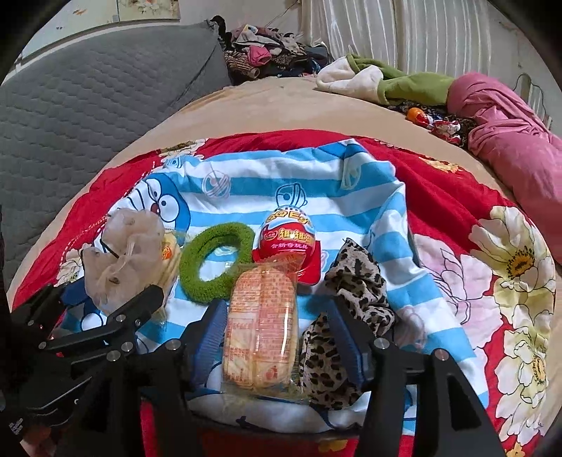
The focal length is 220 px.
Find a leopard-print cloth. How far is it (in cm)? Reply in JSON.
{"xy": [354, 276], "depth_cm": 12.6}
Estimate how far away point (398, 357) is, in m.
0.06
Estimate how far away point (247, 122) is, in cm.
46.4
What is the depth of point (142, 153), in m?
0.44
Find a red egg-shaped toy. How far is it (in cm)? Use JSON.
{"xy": [287, 230], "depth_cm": 15.6}
